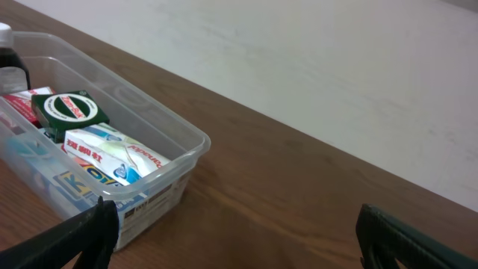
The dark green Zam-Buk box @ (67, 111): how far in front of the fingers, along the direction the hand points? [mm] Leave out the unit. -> 204
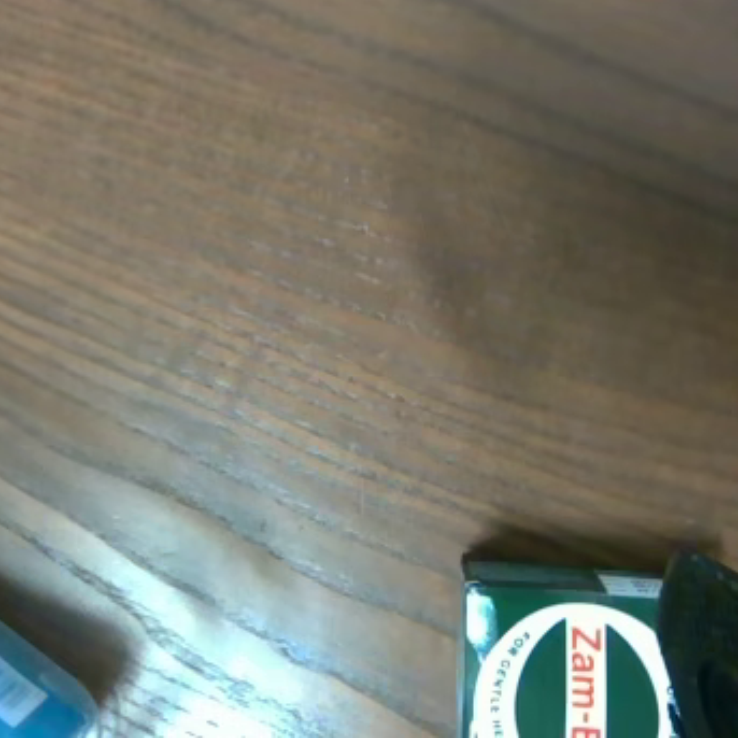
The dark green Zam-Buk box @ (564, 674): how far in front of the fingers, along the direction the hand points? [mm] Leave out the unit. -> 57
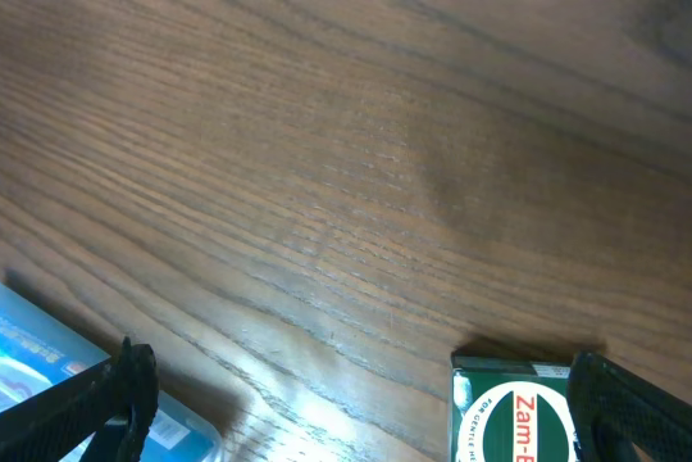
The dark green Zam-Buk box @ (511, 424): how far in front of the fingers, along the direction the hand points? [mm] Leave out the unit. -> 58
